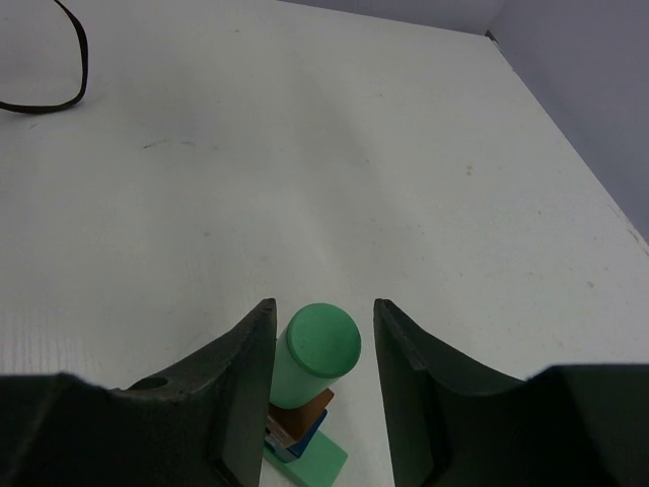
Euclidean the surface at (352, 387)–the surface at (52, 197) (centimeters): 25
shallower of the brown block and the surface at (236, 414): surface at (236, 414)
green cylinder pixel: (320, 349)
